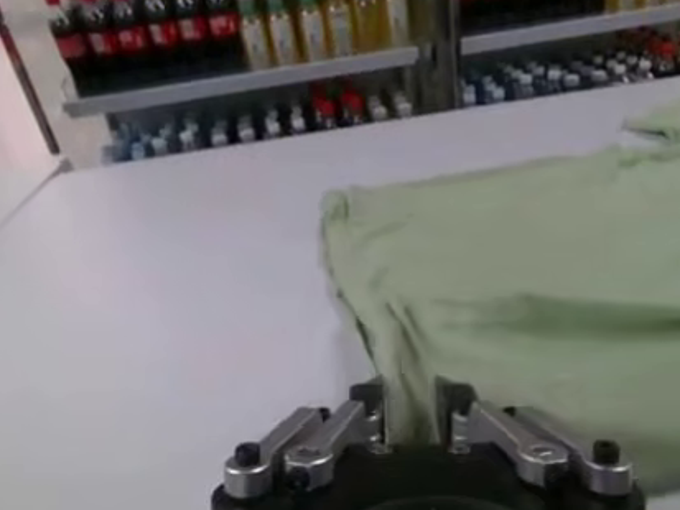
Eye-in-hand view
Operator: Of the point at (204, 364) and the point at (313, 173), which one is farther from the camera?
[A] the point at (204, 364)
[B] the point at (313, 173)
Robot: B
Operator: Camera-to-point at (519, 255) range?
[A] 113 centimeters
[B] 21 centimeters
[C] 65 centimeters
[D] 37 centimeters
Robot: D
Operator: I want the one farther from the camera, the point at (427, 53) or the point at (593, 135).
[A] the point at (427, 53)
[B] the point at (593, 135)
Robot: A
